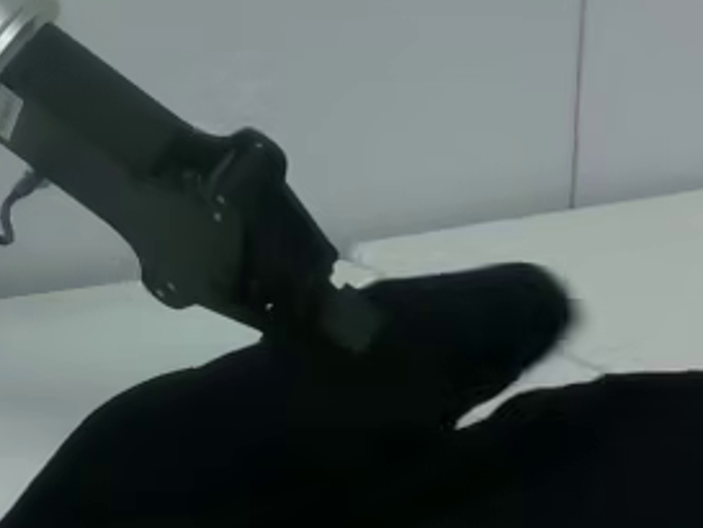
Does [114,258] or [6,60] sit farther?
[114,258]

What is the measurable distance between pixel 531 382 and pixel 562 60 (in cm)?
34.5

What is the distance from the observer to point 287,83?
2.965ft

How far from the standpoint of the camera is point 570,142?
3.323ft

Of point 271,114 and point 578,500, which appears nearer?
point 578,500

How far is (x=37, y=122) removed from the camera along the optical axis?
1.794 feet

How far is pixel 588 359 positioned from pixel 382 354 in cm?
18.7

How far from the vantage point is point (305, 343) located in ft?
1.850

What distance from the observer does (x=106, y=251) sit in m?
0.872

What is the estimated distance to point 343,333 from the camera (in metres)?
0.564

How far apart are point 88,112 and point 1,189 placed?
1.001ft

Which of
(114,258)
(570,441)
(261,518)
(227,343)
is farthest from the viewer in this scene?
(114,258)

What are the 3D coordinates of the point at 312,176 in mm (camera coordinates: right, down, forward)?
(-23, -52, 928)

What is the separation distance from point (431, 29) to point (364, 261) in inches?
5.91

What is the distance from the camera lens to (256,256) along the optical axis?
55.0 centimetres

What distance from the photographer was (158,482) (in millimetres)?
542

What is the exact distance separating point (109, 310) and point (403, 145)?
234 millimetres

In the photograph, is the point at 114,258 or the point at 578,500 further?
the point at 114,258

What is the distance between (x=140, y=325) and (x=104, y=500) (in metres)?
0.255

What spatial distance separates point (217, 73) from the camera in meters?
0.881

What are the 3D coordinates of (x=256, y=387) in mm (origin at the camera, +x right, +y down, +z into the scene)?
(-35, 45, 567)

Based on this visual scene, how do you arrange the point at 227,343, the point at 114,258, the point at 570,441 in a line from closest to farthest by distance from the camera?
the point at 570,441 < the point at 227,343 < the point at 114,258

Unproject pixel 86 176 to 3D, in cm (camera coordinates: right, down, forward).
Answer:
(-9.5, -3.1, 55.1)
